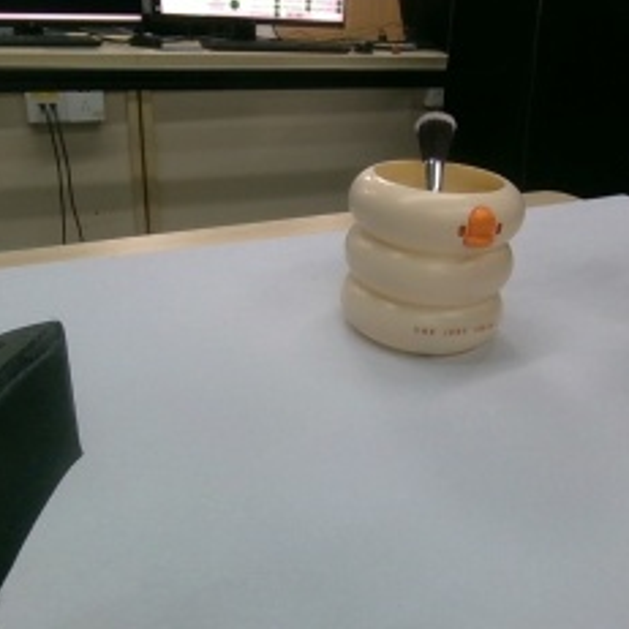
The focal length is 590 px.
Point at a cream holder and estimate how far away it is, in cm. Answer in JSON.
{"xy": [434, 257], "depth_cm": 32.2}
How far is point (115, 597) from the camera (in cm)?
20.0
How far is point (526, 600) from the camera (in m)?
0.205
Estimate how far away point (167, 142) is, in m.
1.542
